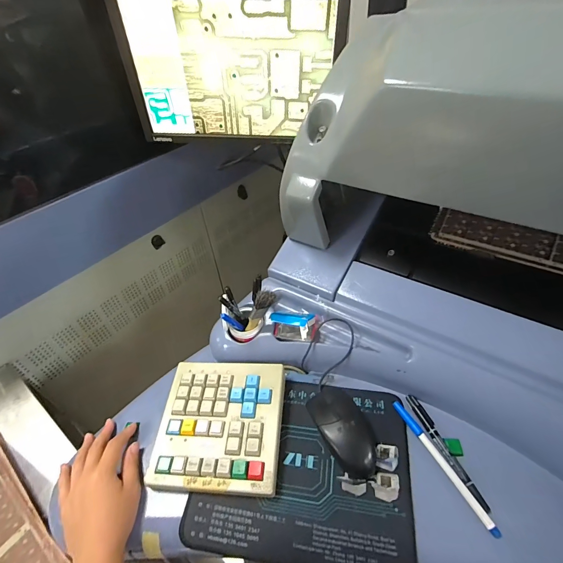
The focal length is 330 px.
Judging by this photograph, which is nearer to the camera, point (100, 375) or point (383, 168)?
point (383, 168)

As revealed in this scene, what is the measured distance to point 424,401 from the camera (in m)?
0.445

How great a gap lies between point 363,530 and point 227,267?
90.9cm

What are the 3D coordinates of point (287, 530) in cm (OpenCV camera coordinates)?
(0.7, 27.6, 36.3)

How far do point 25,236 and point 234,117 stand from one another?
41.7 cm

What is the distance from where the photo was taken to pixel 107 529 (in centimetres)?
34.6

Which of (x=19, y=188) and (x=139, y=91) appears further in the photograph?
(x=19, y=188)

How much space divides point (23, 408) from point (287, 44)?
0.800 m

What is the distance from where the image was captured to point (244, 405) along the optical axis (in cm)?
43.4

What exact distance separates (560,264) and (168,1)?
2.235 ft

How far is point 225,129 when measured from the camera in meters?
0.634

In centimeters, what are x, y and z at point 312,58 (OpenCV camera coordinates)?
(5.2, -36.7, 53.9)

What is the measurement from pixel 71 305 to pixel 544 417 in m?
0.890

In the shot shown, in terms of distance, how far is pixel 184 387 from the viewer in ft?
1.503

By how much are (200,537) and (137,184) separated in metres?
0.604

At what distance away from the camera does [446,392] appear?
1.419ft

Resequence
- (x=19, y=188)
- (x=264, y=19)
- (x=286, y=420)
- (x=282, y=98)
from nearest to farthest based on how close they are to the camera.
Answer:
(x=286, y=420)
(x=264, y=19)
(x=282, y=98)
(x=19, y=188)

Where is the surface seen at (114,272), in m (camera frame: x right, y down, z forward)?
(-0.419, -0.022, 0.819)

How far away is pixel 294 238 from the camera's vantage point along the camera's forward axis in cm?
56.2

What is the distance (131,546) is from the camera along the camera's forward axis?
14.66 inches

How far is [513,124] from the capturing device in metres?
0.403

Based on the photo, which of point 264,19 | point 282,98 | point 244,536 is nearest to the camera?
point 244,536
